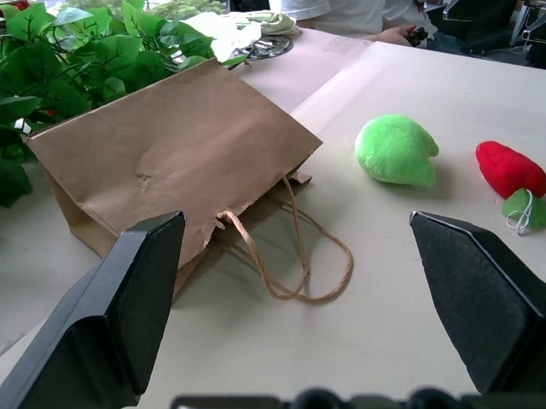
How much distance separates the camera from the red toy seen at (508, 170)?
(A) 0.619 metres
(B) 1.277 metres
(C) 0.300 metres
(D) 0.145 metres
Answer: C
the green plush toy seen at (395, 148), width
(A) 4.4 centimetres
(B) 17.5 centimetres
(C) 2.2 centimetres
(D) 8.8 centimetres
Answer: D
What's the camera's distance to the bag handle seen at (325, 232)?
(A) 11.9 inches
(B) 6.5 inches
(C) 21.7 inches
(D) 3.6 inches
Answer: A
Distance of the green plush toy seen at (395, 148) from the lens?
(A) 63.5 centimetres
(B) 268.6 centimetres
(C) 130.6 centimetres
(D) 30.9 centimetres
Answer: D
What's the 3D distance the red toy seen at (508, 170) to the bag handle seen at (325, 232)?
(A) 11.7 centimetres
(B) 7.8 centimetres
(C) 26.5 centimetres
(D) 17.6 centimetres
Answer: D
